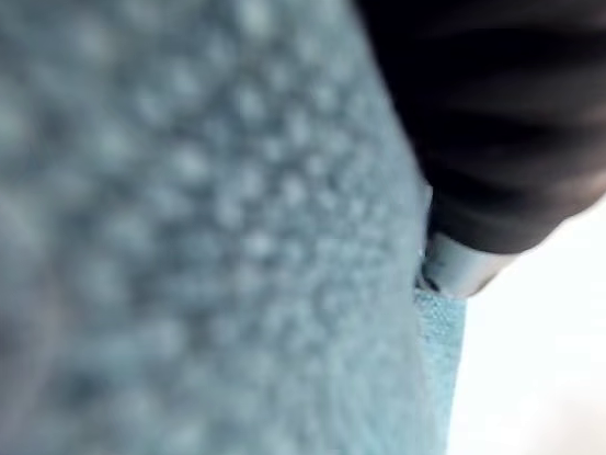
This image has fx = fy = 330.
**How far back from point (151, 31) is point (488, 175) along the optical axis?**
3.7 cm.

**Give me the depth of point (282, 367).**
4.7 cm.

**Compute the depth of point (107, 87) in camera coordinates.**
3.9 cm.

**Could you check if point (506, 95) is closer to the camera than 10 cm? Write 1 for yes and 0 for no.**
1

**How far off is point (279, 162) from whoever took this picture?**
6.5 cm.

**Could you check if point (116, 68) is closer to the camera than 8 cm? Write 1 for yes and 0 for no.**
1

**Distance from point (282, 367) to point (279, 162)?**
3.7 cm.

